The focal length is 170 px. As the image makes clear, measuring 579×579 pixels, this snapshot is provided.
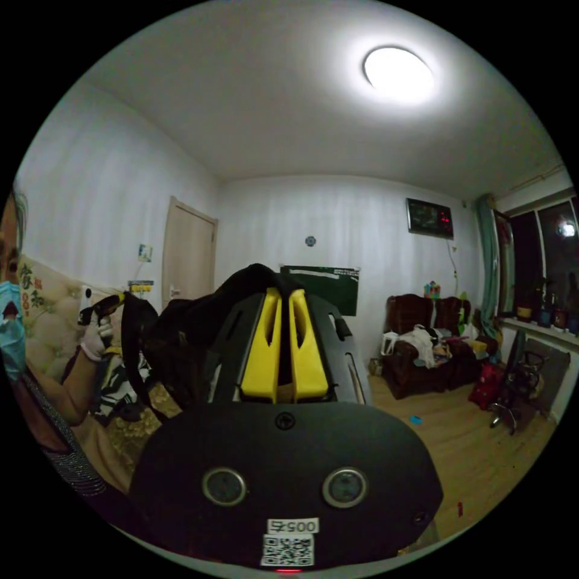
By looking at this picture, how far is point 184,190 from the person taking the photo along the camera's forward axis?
243.9cm

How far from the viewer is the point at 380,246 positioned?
3.009 metres

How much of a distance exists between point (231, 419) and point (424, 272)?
4.012 m

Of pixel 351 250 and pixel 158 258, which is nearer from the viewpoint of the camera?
pixel 158 258

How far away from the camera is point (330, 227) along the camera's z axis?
3145mm

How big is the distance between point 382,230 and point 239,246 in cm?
300.2

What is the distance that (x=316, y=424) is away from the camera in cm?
4.5

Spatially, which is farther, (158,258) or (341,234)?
(341,234)

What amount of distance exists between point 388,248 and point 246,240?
2.919m

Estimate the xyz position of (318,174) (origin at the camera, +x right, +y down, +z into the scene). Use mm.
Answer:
(577, -2569, 3081)

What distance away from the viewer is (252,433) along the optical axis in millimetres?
42

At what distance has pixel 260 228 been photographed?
3.375 metres

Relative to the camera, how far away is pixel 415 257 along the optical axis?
2896 mm

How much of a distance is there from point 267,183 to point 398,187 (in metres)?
2.879

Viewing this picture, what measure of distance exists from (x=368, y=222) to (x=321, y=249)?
1112 millimetres

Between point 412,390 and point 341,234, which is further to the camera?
point 341,234

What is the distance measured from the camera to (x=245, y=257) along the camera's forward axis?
3475mm

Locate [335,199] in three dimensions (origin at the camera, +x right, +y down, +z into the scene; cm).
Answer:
(90.3, -192.9, 307.4)

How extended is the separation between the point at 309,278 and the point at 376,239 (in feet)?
5.115

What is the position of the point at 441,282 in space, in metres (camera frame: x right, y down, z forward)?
(3.244, -0.260, 2.817)

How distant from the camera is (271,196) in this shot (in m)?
3.285
